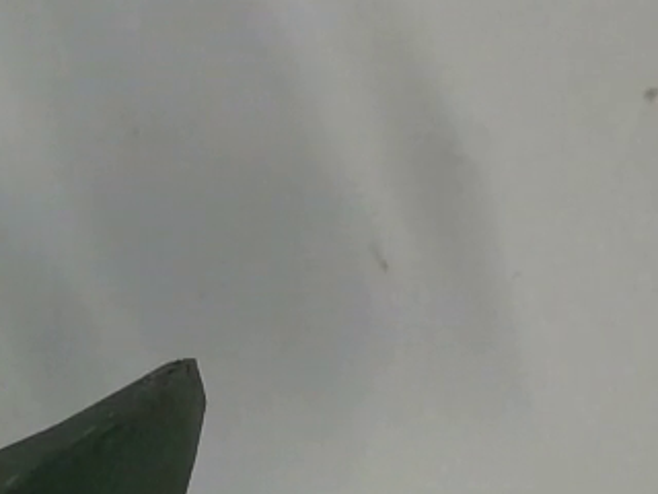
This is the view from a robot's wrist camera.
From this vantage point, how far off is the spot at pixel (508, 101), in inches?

roughly 9.9 inches

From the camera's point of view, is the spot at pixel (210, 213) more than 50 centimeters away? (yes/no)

no

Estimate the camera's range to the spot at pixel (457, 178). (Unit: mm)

roughly 253 millimeters

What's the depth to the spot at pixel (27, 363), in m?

roughly 0.251 meters

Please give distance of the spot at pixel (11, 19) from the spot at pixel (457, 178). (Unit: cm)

roughly 13.8 centimeters

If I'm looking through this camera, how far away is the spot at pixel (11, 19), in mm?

roughly 245 millimeters

